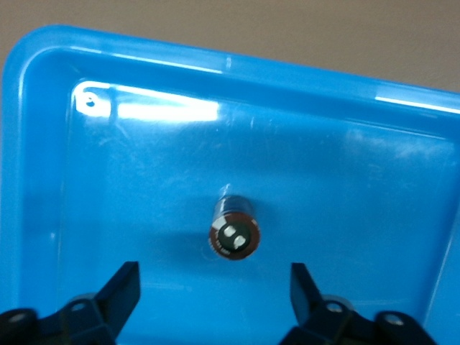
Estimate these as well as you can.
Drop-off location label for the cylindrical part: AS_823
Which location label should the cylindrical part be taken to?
AS_823
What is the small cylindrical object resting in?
a blue tray
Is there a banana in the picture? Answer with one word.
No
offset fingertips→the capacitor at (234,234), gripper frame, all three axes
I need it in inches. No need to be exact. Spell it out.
zero inches to the right, one inch up, zero inches forward
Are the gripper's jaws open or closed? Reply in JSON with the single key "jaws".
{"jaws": "open"}
